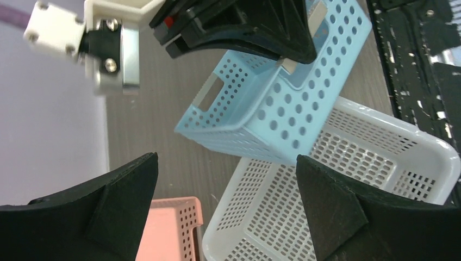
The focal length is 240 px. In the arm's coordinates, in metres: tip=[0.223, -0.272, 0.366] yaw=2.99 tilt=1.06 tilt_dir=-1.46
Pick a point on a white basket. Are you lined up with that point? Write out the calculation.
White basket: at (365, 164)
Where the gripper would land if lowered vertically: (270, 161)
Error right in the image ≈ 0.109 m
Error up in the image ≈ -0.006 m
Image right, in the arm's axes = (cos(yaw), sin(yaw)) = (cos(2.99), sin(2.99)) = (-0.989, 0.151)
Image up, in the arm's axes = (-sin(yaw), cos(yaw)) = (-0.151, -0.989)
Move = error right × image right + error up × image up = 0.109 × (-0.989, 0.151) + (-0.006) × (-0.151, -0.989) = (-0.107, 0.022) m
Target = tip + move = (0.223, -0.272) + (-0.107, 0.022) = (0.116, -0.250) m
Length of the move = √((-0.107)² + 0.022²) = 0.109 m
Lined up (within 0.02 m)? 0.109 ≥ 0.02, so no
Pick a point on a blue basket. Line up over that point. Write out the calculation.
Blue basket: at (272, 103)
Where the gripper would land if lowered vertically: (270, 161)
Error right in the image ≈ 0.016 m
Error up in the image ≈ 0.049 m
Image right, in the arm's axes = (cos(yaw), sin(yaw)) = (cos(2.99), sin(2.99)) = (-0.989, 0.151)
Image up, in the arm's axes = (-sin(yaw), cos(yaw)) = (-0.151, -0.989)
Move = error right × image right + error up × image up = 0.016 × (-0.989, 0.151) + 0.049 × (-0.151, -0.989) = (-0.023, -0.046) m
Target = tip + move = (0.223, -0.272) + (-0.023, -0.046) = (0.200, -0.318) m
Length of the move = √((-0.023)² + (-0.046)²) = 0.051 m
Lined up before the move (within 0.02 m)? 0.051 ≥ 0.02, so no
